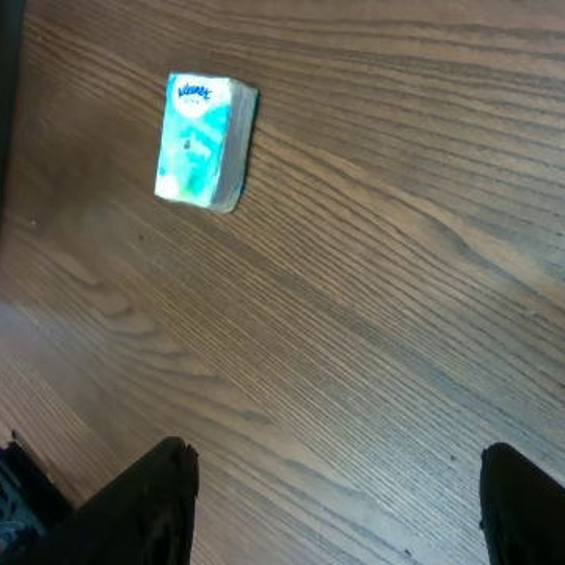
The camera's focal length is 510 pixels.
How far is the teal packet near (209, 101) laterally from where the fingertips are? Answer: It's 82 millimetres left.
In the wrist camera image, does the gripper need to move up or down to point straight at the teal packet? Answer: Up, as the camera sees it.
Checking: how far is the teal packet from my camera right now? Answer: 288 millimetres, roughly.
